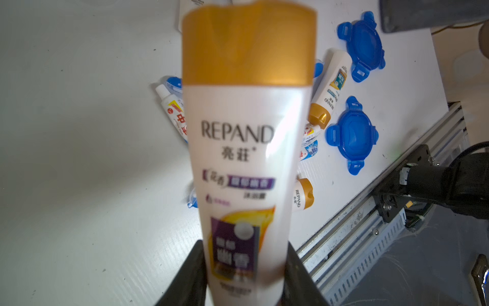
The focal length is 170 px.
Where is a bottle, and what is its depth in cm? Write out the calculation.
Position in the image: (326, 94)
Endpoints: (314, 125), (344, 51)
Apparent size = √((344 - 314)² + (125 - 51)²) = 80 px
True size ≈ 12.4 cm
Distance from the camera = focal length × true size / apparent size = 170 × 12.4 / 80 = 26.4 cm
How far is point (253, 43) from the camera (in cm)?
4.7
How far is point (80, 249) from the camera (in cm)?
17.0
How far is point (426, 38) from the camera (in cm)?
39.1
